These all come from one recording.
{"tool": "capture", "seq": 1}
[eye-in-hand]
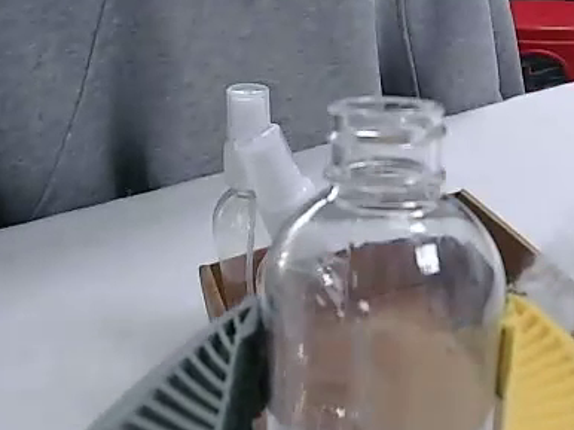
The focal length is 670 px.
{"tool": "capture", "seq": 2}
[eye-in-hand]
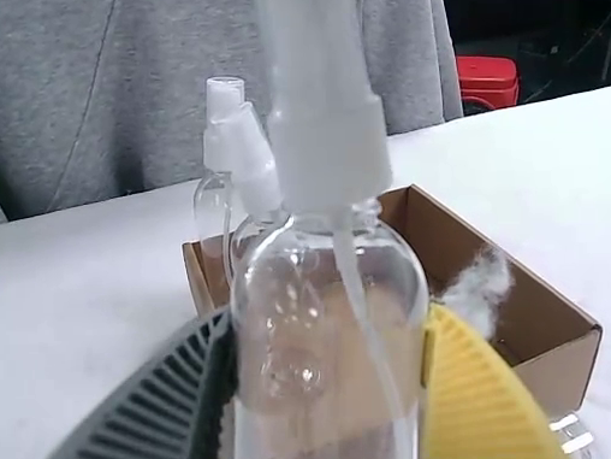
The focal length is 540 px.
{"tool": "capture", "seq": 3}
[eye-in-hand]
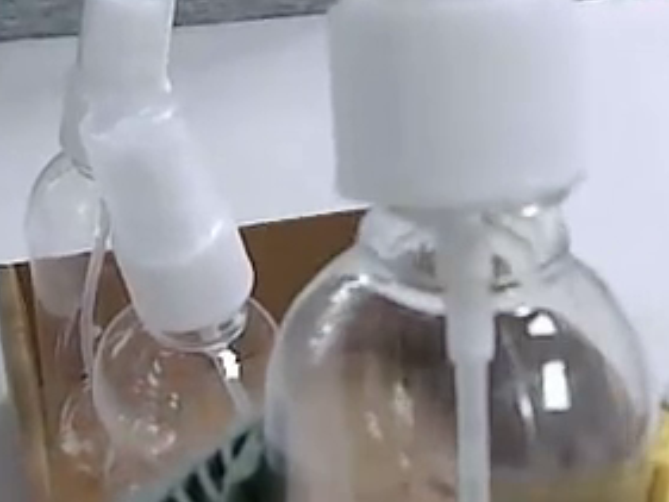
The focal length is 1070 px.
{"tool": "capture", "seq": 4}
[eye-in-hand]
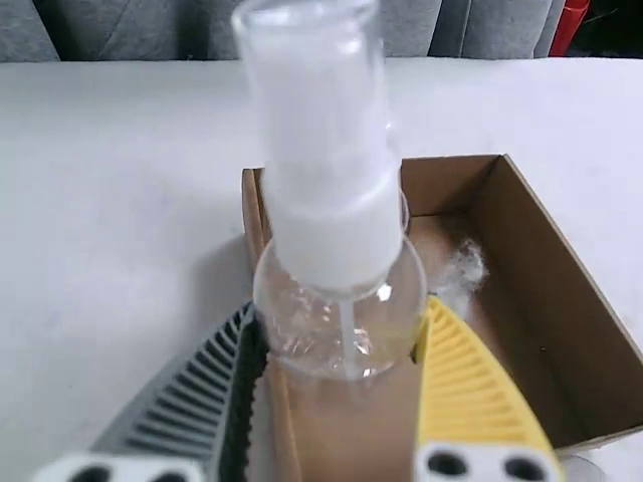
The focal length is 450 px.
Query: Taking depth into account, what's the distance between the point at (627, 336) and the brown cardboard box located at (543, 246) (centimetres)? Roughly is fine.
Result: About 6 centimeters
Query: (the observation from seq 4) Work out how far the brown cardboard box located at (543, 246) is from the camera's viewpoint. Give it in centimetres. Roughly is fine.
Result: About 24 centimeters
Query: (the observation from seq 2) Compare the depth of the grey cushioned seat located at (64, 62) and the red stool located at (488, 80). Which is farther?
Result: The red stool
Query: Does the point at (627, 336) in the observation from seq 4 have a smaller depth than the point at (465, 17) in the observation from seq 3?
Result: Nope
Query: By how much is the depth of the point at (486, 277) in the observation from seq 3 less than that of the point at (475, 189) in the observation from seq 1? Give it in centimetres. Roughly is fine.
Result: 36 centimeters
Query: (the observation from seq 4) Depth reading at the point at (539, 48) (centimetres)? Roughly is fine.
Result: About 46 centimeters
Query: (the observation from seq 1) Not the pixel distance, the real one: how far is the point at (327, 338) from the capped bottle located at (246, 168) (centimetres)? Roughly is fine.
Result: About 15 centimeters
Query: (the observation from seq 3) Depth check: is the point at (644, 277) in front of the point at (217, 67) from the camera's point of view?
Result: Yep
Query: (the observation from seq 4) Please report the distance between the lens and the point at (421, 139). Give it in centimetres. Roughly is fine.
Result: About 37 centimeters
